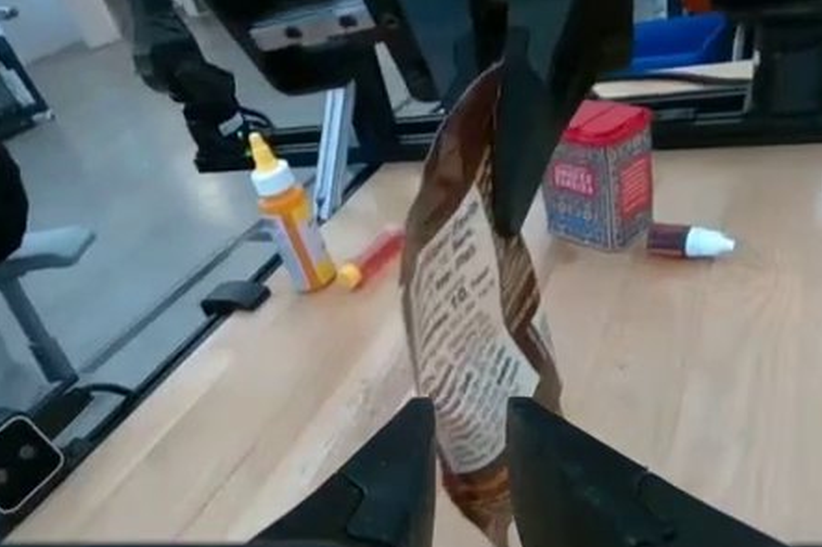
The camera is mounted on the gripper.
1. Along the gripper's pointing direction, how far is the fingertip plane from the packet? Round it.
approx. 0.04 m
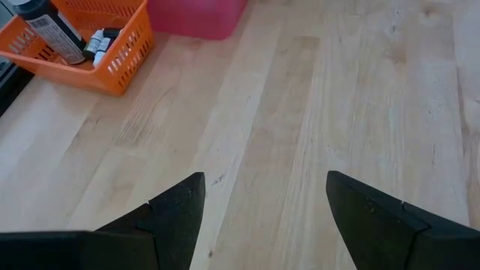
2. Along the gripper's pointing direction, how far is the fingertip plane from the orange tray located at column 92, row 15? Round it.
approx. 0.25 m
